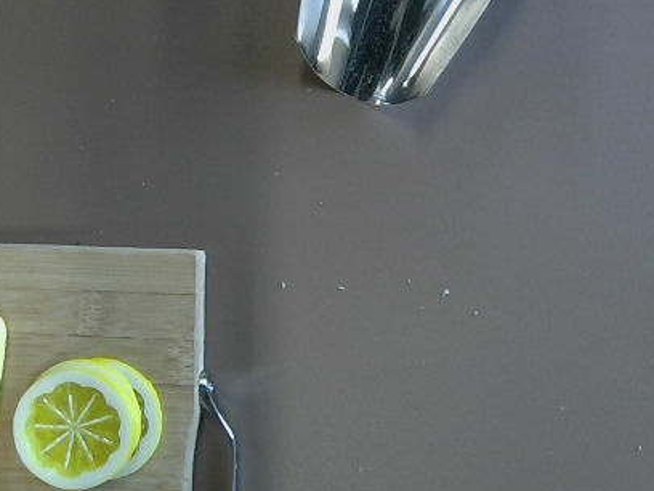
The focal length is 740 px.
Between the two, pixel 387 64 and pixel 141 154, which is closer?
pixel 387 64

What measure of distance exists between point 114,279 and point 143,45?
11.7cm

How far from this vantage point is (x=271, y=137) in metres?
0.37

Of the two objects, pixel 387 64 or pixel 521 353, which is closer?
pixel 387 64

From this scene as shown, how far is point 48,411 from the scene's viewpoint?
1.157 feet

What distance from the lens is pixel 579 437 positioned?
0.37 metres

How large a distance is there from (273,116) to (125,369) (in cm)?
14.2

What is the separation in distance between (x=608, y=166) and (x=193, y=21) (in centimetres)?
21.6

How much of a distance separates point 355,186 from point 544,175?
93 mm

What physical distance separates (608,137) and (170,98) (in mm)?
216

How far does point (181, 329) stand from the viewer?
14.17 inches

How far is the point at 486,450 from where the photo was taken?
374 millimetres

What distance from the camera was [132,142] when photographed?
370 mm

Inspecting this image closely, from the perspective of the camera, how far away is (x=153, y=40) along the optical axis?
0.37m

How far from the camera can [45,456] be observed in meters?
0.35

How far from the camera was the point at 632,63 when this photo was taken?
0.36 meters

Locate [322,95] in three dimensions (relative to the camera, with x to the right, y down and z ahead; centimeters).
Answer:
(-0.2, -7.4, 36.4)

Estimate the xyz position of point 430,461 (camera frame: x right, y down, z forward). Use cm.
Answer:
(5.2, 10.7, 37.5)

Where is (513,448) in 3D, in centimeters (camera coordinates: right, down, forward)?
(9.3, 10.0, 37.3)
